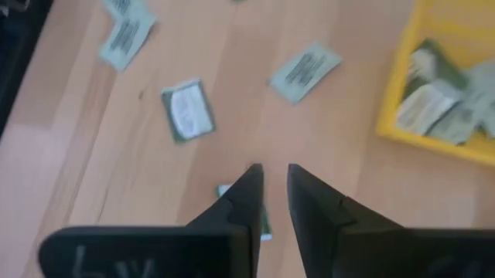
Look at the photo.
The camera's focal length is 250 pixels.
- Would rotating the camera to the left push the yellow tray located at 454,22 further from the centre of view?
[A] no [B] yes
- B
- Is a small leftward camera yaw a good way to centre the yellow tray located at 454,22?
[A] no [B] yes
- A
